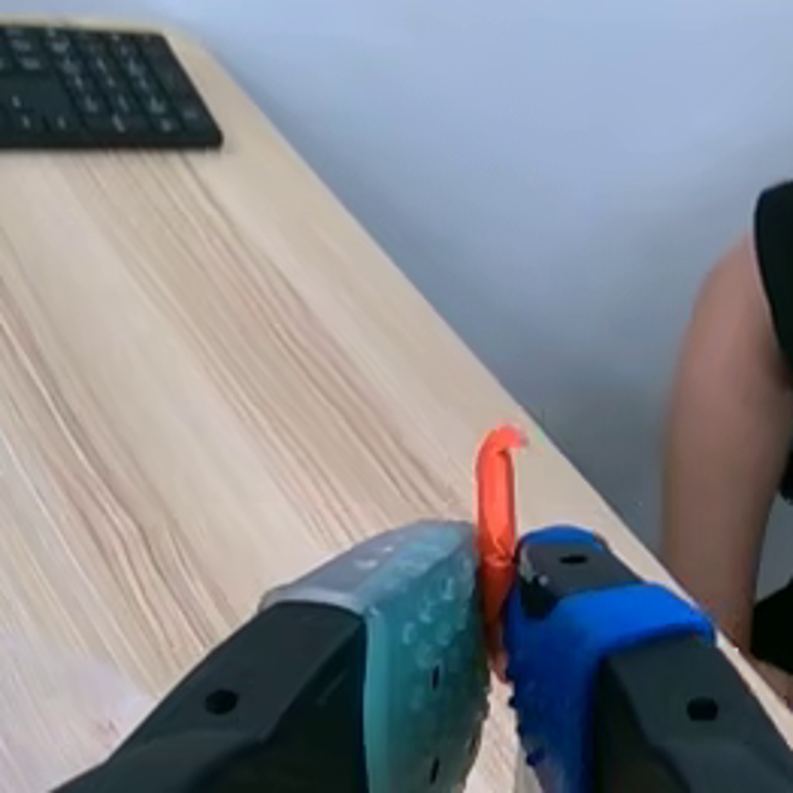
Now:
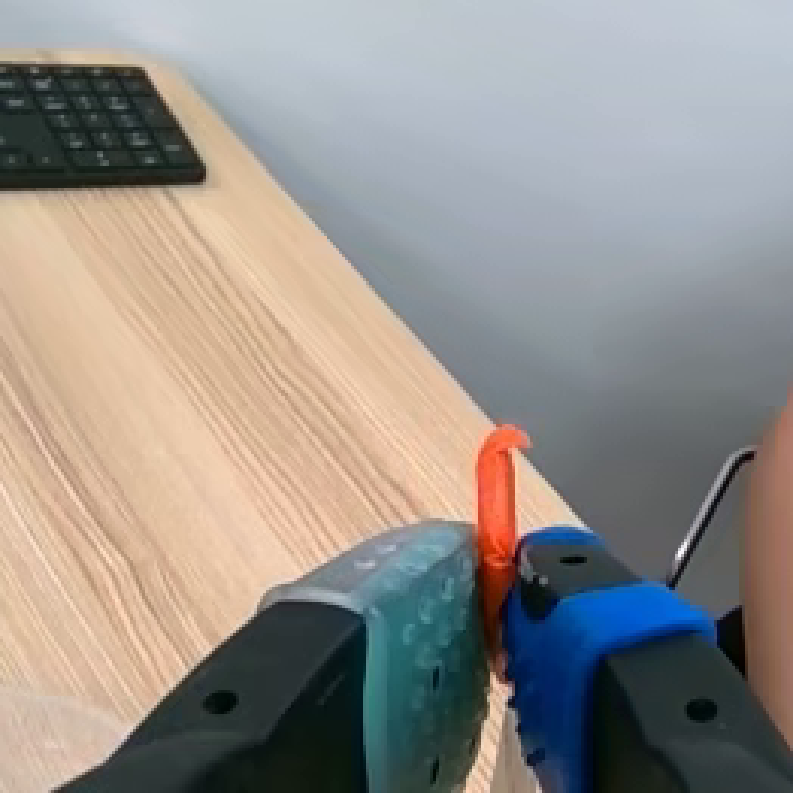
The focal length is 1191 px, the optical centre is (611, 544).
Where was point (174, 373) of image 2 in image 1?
[187, 338]
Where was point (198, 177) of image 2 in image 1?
[215, 143]
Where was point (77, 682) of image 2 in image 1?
[77, 637]
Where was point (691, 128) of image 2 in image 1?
[716, 104]
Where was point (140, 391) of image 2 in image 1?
[153, 355]
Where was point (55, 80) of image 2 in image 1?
[73, 44]
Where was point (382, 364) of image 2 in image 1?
[399, 334]
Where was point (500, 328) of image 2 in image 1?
[518, 307]
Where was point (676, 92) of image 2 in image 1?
[702, 67]
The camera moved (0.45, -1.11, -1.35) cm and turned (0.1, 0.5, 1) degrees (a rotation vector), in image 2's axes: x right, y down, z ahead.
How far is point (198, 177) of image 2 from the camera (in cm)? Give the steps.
Same point in image 1: (215, 143)
Lens distortion: small
With the camera's turn undone = (215, 143) rotated by (-0.1, -0.5, -1) degrees = (197, 151)
Parallax in y = 151 − 177 = -26 px
Pixels from centre = 151 − 544 = -393 px
Depth = (focal length × move down − pixels from centre × move ahead) / parallax = (1191 × (-1.11) − (-393) × (-1.35)) / (-26) = (-1322.01 − 530.55) / (-26) = -1852.56 / (-26) = 71.3 cm
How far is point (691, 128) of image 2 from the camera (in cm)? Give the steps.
Same point in image 1: (716, 104)
Lens distortion: small
With the camera's turn undone = (716, 104) rotated by (-0.1, -0.5, -1) degrees = (698, 105)
Parallax in y = 105 − 128 = -23 px
Pixels from centre = 105 − 544 = -439 px
Depth = (focal length × move down − pixels from centre × move ahead) / parallax = (1191 × (-1.11) − (-439) × (-1.35)) / (-23) = (-1322.01 − 592.65) / (-23) = -1914.66 / (-23) = 83.2 cm
